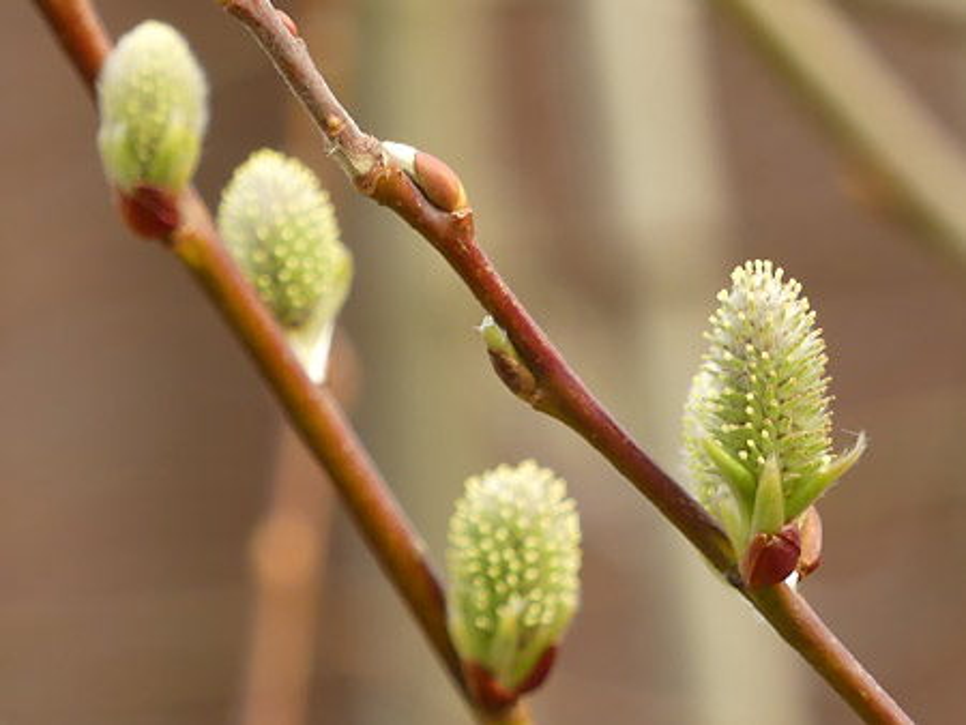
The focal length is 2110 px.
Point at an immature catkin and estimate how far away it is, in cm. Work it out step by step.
Pixel: (511, 569)
Opposite edges: (503, 687), (524, 462)
Apparent size = √((524 − 503)² + (687 − 462)²) = 226 px
Real size ≈ 2.0 cm
Distance from the camera = focal length × real size ÷ apparent size = 2110 × 2.0 ÷ 226 = 18.7 cm
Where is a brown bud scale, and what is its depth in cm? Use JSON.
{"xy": [771, 558], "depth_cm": 15.5}
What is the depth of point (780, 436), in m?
0.160
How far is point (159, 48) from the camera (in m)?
0.188
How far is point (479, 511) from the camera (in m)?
0.185
